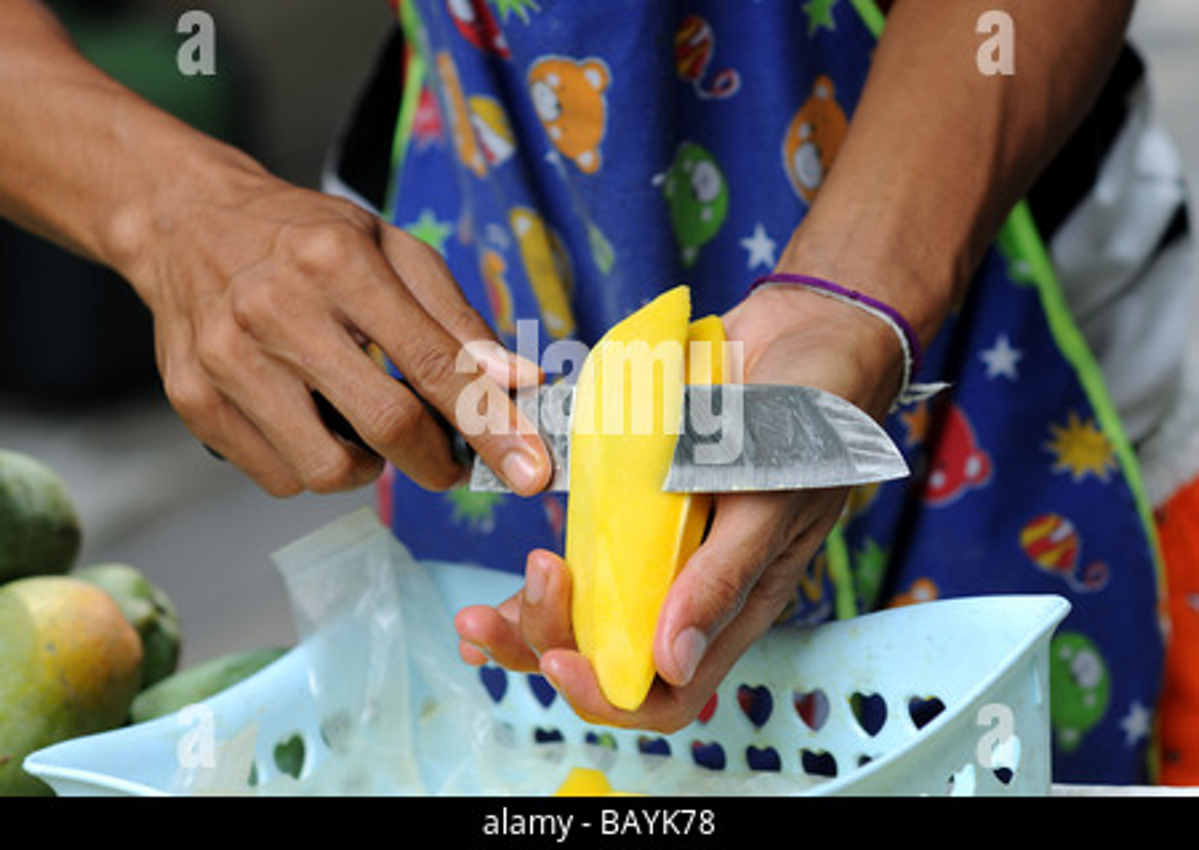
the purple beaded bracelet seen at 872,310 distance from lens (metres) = 0.781
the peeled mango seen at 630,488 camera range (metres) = 0.730
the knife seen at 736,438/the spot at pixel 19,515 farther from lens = spot at pixel 19,515
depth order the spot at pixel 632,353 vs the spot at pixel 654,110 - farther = spot at pixel 654,110
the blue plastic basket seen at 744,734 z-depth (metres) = 0.822
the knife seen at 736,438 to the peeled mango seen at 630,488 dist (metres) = 0.039
